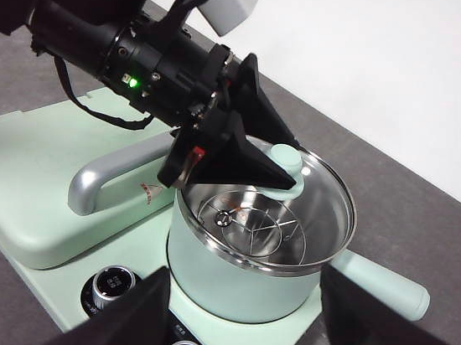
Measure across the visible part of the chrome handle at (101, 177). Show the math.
Physical size ≈ 10.1 cm
Edges: (68, 204), (156, 135)
Size in the image = √((156 - 68)² + (204 - 135)²) = 112 px
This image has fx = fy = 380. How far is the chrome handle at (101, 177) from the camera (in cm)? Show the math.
Distance = focal length × physical size / size in the image = 380 × 10.1 / 112 = 34.3 cm
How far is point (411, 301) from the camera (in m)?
0.316
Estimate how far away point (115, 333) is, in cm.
8.1
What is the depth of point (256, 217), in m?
0.378
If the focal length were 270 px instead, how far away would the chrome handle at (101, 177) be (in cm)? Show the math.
Distance = focal length × physical size / size in the image = 270 × 10.1 / 112 = 24.3 cm
